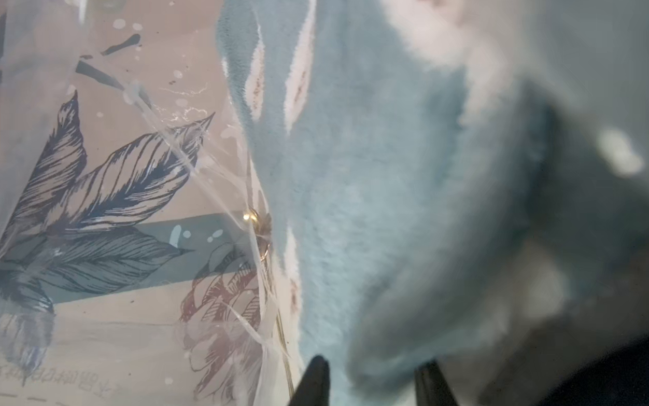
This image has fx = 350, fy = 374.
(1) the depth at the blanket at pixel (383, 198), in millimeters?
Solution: That's 86 mm.
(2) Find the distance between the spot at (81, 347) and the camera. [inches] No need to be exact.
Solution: Estimated at 20 in.
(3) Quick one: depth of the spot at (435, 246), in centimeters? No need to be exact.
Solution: Somewhere near 7 cm.
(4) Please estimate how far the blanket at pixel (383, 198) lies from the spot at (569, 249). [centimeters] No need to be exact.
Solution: ~4 cm
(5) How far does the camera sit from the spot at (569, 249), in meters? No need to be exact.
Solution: Estimated at 0.06 m.
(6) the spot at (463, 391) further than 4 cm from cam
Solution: Yes.
